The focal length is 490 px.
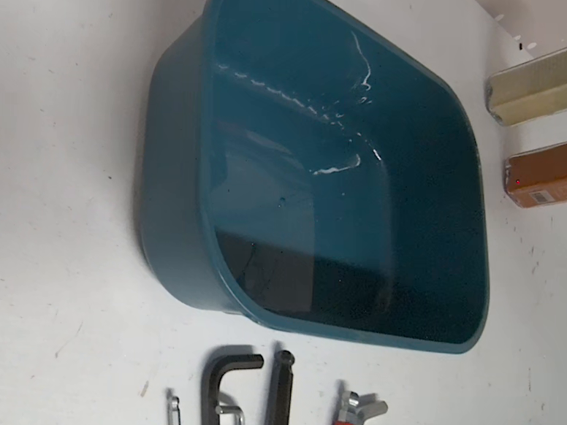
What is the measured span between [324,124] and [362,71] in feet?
0.141

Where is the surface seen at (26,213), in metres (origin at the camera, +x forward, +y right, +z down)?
(0.202, -0.115, 0.000)

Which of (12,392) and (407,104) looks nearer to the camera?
(12,392)

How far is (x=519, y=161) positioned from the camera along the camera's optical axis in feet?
2.010

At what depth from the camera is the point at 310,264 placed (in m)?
0.344

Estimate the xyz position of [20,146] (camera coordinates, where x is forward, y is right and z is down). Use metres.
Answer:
(0.205, -0.119, -0.030)

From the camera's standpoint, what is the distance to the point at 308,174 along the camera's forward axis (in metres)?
0.357

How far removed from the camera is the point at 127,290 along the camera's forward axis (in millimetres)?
237

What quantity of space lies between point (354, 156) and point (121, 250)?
0.210m

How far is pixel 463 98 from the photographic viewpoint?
570 mm

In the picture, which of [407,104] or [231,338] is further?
[407,104]

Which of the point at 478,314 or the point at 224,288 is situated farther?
the point at 478,314

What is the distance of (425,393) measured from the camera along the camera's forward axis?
0.432m

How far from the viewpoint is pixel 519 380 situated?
561 millimetres

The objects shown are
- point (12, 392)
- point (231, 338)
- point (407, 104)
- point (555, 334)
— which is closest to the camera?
point (12, 392)

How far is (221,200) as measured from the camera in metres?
0.293

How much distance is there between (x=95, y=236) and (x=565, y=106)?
51.2 centimetres

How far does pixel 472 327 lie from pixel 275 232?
12.8cm

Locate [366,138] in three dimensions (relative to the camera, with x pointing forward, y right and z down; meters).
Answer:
(0.403, 0.054, -0.050)

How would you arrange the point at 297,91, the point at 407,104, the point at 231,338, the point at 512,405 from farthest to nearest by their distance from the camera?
the point at 512,405 → the point at 407,104 → the point at 297,91 → the point at 231,338

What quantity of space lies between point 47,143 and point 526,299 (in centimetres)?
53.4

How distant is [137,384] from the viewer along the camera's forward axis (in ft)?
0.765

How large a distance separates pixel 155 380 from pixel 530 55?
682mm
